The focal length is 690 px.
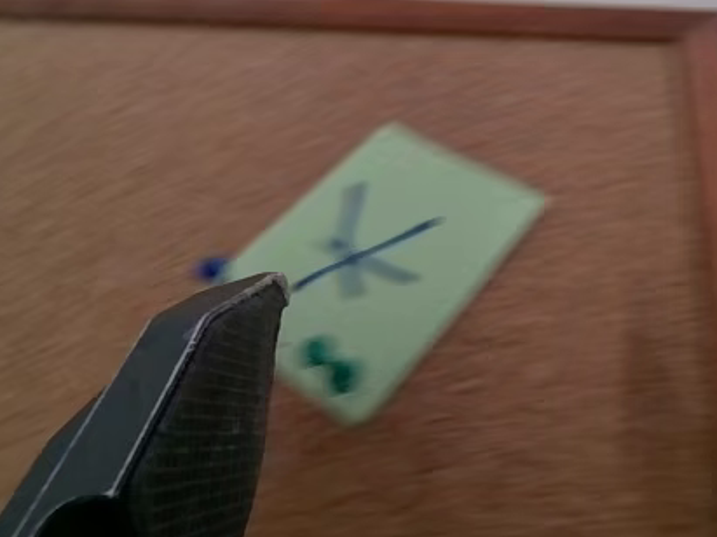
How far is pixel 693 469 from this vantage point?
0.124 m

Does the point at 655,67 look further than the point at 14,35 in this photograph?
No

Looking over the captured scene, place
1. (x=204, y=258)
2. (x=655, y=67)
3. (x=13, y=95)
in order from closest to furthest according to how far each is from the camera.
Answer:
(x=204, y=258)
(x=655, y=67)
(x=13, y=95)

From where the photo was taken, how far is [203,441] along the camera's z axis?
0.237ft

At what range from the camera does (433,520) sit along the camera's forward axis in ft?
0.411

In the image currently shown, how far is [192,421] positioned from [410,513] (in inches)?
2.71

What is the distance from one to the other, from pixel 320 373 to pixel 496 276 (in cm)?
4.7

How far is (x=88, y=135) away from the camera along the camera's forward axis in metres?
0.213

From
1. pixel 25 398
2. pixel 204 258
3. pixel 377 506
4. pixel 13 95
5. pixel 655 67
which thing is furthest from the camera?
pixel 13 95

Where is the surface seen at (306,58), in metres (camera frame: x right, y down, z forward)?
(-0.017, -0.070, 0.227)

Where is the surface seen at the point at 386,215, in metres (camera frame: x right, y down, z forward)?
(0.008, -0.014, 0.177)

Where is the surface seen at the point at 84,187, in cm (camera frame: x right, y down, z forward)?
(-7.6, -2.3, 19.7)

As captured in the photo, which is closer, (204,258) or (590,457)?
(590,457)

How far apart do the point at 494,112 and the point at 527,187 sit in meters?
0.033

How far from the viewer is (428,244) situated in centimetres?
16.9

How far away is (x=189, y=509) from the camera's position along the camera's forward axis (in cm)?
6.9

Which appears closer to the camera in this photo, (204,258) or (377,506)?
(377,506)

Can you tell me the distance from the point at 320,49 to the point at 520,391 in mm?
141

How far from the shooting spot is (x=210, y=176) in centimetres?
19.5

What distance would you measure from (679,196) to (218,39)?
0.526 feet

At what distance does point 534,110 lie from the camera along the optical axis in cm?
19.8

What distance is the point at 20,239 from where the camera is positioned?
0.186 meters

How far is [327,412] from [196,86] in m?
0.128
